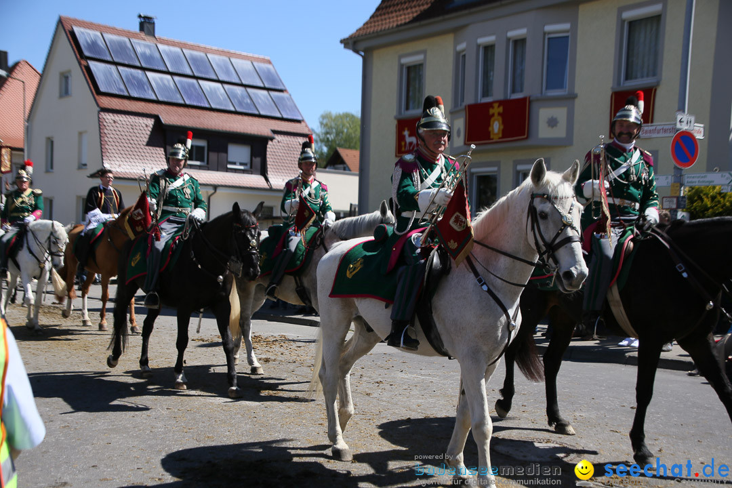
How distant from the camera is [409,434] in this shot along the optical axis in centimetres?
573

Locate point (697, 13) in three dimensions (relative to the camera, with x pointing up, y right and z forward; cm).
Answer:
(497, 715, 1359)

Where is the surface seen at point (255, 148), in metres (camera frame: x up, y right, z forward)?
(4.88, -5.60, 31.98)

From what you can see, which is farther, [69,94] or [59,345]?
[69,94]

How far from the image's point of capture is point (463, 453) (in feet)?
17.1

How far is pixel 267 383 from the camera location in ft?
25.6

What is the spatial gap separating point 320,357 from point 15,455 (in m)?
3.85

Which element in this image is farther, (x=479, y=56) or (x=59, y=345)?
(x=479, y=56)

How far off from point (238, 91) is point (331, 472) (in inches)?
1183

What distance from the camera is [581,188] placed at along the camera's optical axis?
6246 mm

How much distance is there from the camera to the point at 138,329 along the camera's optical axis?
1183 centimetres

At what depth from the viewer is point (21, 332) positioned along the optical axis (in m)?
11.0

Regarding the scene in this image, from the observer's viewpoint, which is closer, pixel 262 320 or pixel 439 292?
pixel 439 292

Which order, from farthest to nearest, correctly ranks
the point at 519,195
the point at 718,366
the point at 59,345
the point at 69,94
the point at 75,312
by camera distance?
1. the point at 69,94
2. the point at 75,312
3. the point at 59,345
4. the point at 718,366
5. the point at 519,195

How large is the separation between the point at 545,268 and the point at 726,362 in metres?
4.16

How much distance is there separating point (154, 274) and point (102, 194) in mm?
6064

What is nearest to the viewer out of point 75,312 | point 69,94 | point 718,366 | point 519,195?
point 519,195

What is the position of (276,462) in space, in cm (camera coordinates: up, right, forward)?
(-170, -70, 490)

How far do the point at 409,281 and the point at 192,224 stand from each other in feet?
13.5

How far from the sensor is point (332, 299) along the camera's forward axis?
5371 mm

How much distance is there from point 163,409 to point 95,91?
25390 millimetres

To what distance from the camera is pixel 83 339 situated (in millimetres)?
10547

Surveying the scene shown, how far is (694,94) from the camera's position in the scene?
44.6 feet
